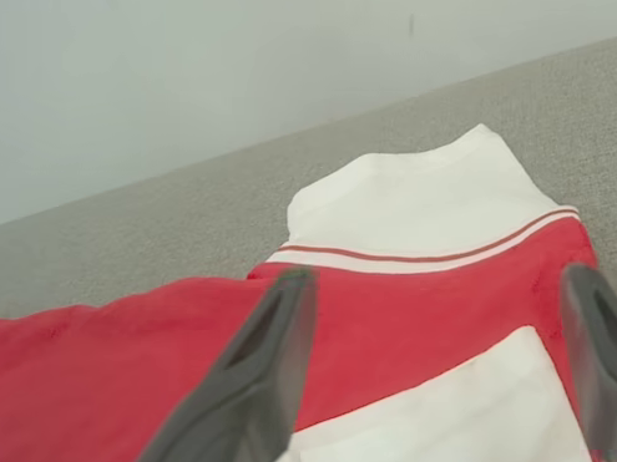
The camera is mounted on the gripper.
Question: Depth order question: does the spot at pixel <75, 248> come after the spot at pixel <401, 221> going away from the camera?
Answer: yep

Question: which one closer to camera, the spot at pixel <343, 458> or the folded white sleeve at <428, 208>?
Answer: the spot at pixel <343, 458>

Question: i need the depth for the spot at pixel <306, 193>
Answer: 13in

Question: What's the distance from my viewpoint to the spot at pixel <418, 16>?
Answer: 21in

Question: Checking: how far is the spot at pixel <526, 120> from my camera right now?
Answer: 13in

